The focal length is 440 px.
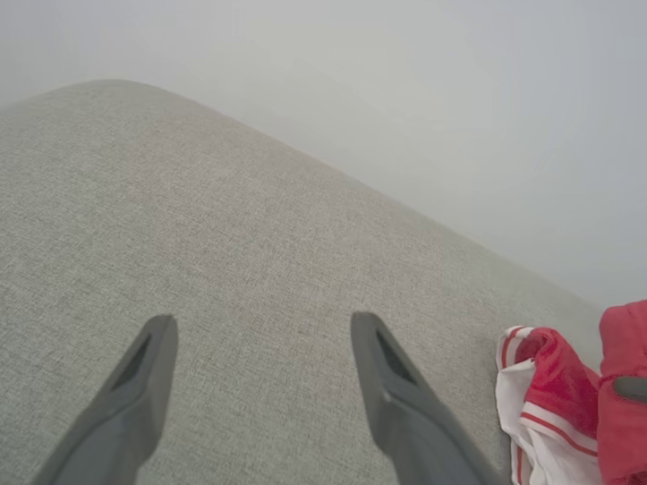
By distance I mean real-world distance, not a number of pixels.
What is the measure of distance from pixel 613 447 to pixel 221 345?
0.223 m

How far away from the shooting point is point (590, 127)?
671 mm

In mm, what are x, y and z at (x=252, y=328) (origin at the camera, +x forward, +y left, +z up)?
(262, 43, -53)

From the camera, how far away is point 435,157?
2.358ft

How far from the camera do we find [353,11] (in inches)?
25.16

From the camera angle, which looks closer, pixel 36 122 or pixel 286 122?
pixel 36 122

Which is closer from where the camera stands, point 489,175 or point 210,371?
point 210,371

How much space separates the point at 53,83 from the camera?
742 mm

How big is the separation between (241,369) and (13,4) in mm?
801

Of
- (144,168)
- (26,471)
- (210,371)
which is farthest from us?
(144,168)

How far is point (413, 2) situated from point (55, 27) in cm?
56.6

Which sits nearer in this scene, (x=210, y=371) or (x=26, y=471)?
(x=26, y=471)

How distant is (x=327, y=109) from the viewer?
2.313 feet

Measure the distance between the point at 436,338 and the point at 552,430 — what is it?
9.3 centimetres

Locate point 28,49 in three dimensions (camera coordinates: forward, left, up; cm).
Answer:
(72.3, 51.0, 33.7)

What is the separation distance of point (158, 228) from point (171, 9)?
0.518 meters

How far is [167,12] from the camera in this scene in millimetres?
669

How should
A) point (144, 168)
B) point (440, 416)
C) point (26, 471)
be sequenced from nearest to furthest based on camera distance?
1. point (440, 416)
2. point (26, 471)
3. point (144, 168)

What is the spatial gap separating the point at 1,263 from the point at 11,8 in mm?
706

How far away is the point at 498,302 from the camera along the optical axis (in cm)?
41.6

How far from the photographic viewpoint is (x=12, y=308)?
0.208m

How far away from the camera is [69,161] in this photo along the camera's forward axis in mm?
322

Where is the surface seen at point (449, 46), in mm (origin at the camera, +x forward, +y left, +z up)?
(645, -171, 267)
